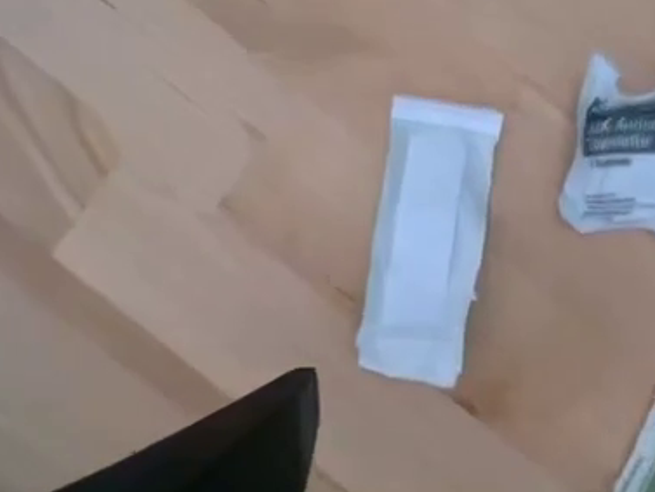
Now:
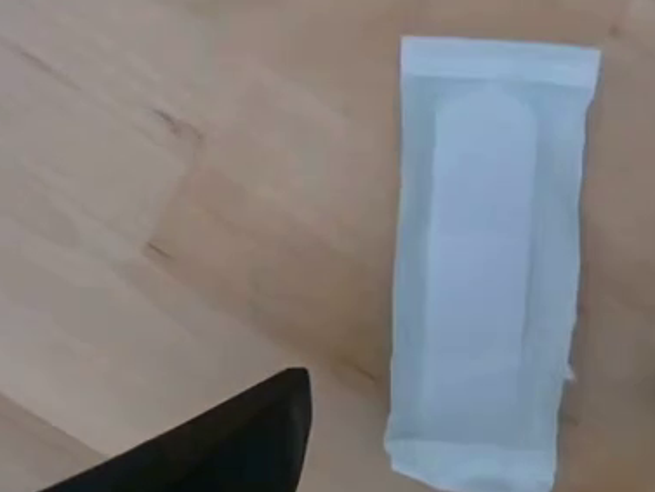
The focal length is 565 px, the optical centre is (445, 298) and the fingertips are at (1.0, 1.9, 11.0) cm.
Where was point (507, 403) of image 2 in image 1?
[435, 314]
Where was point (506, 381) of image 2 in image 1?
[436, 300]
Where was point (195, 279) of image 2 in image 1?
[248, 227]
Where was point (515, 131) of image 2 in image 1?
[454, 156]
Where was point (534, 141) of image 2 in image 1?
[463, 163]
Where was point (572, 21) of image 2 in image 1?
[490, 98]
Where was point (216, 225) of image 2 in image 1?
[267, 193]
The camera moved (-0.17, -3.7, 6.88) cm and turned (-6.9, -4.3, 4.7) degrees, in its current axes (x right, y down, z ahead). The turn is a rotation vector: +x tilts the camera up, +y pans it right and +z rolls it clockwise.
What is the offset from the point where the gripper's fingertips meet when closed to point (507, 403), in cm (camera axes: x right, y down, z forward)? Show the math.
Same point in image 1: (435, 314)
Lens distortion: small
With the camera's turn undone = (435, 314) rotated by (6.9, 4.3, -4.7) degrees = (476, 245)
Shift in y = 245 - 403 = -158 px
Pixels from centre = 245 - 298 = -53 px
Depth = (focal length · move down - pixels from centre · move ahead) / shift = (565 · (-3.7) - (-53) · 6.88) / (-158) = (-2090.5 - (-364.64)) / (-158) = -1725.86 / (-158) = 10.9 cm
Right of the camera = (x - centre x) · depth / focal length = (507 - 445) · 10.9 / 565 = 1.2 cm
Down from the camera = (y - centre y) · depth / focal length = (403 - 298) · 10.9 / 565 = 2.0 cm
Offset = (right, down, depth) - fingertips = (1.2, 2.0, 10.9) - (1.0, 1.9, 11.0) = (0.2, 0.1, -0.1) cm
Is that point where the fingertips would close? yes
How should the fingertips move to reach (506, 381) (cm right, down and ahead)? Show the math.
Same point in image 1: (436, 300)
Lens distortion: small
With the camera's turn undone = (436, 300) rotated by (6.9, 4.3, -4.7) degrees = (476, 231)
Shift in y = 231 - 381 = -150 px
Pixels from centre = 231 - 298 = -67 px
Depth = (focal length · move down - pixels from centre · move ahead) / shift = (565 · (-3.7) - (-67) · 6.88) / (-150) = (-2090.5 - (-460.96)) / (-150) = -1629.54 / (-150) = 10.9 cm
Right of the camera = (x - centre x) · depth / focal length = (506 - 445) · 10.9 / 565 = 1.2 cm
Down from the camera = (y - centre y) · depth / focal length = (381 - 298) · 10.9 / 565 = 1.6 cm
Offset = (right, down, depth) - fingertips = (1.2, 1.6, 10.9) - (1.0, 1.9, 11.0) = (0.2, -0.3, -0.1) cm
Is that point where the fingertips would close? yes
